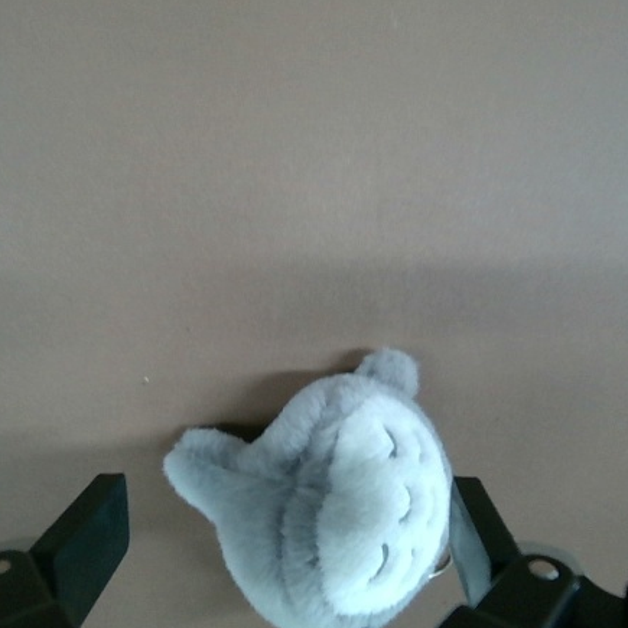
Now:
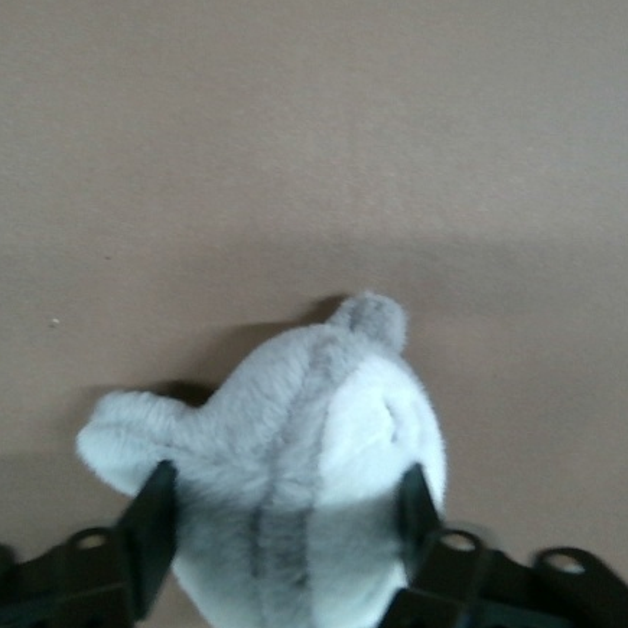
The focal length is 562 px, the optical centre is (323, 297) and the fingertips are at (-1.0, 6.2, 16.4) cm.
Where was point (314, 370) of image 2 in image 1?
[329, 405]
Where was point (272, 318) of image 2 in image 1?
[308, 366]
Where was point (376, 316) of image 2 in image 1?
[388, 366]
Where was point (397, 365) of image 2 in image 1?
[402, 403]
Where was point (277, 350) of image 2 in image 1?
[306, 393]
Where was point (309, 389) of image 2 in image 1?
[325, 419]
